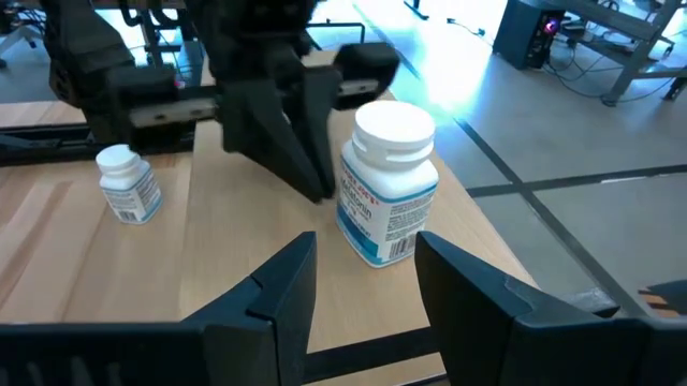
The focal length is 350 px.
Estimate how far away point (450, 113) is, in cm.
240.2
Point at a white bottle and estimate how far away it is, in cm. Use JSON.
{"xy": [390, 176], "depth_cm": 16.3}
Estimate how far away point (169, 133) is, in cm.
21.9
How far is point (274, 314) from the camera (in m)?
0.06
